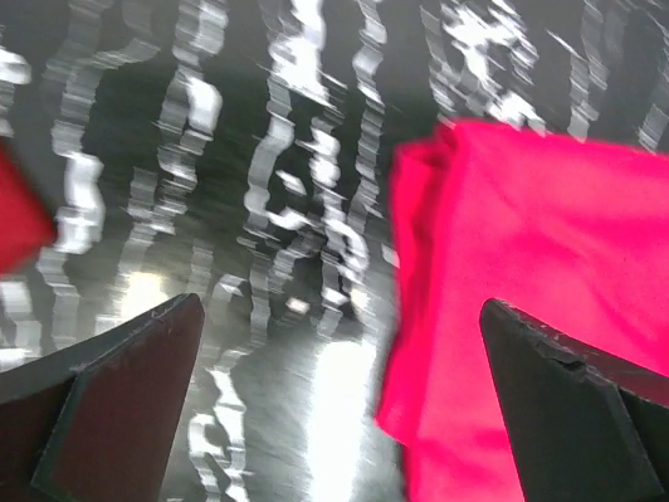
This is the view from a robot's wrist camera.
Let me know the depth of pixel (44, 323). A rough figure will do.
About 10 inches.
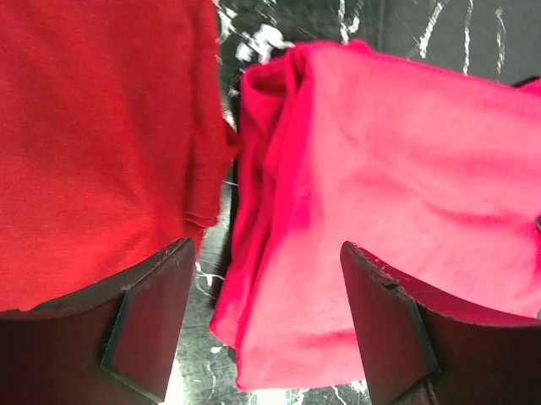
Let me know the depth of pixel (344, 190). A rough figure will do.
About 7 inches.
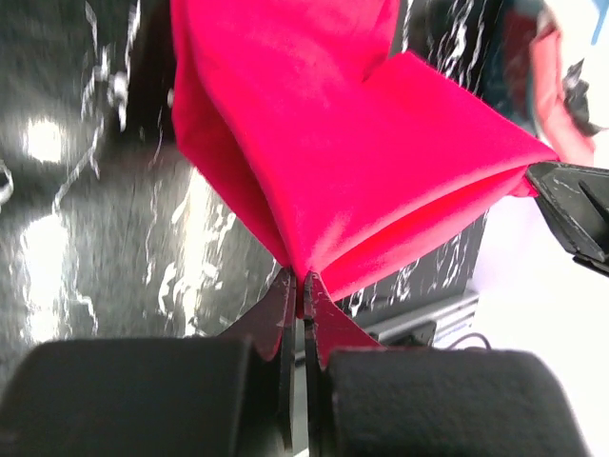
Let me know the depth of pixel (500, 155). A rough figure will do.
About 9 inches.
